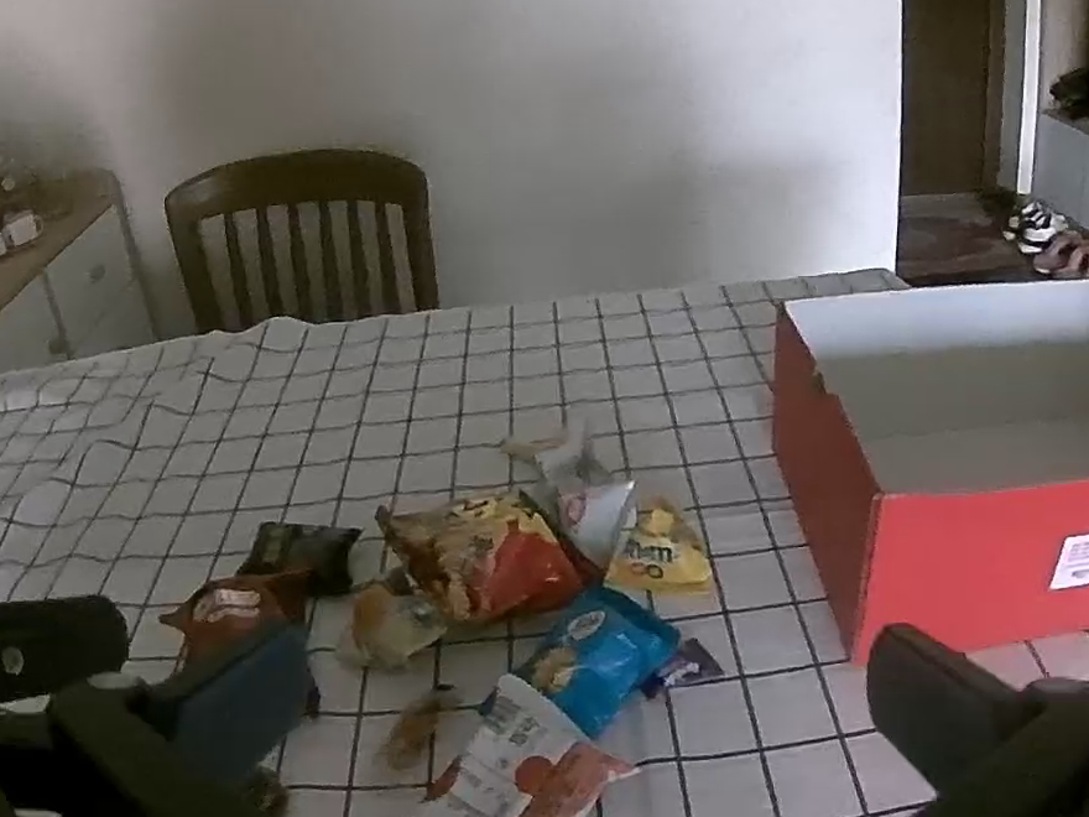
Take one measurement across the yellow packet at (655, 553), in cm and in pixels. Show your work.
Physical size ≈ 5.5 cm
Edge pixels: (624, 537), (713, 583)
Size in the image = sqrt((713 - 624)^2 + (583 - 537)^2) = 100 px
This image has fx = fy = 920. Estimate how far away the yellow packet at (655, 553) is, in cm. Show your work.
Depth = focal length * physical size / size in the image = 920 * 5.5 / 100 = 50.6 cm
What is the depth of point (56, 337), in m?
1.081
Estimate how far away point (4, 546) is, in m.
0.562
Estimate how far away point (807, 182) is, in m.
1.452
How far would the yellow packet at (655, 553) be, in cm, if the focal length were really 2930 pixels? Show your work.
Depth = focal length * physical size / size in the image = 2930 * 5.5 / 100 = 161.2 cm
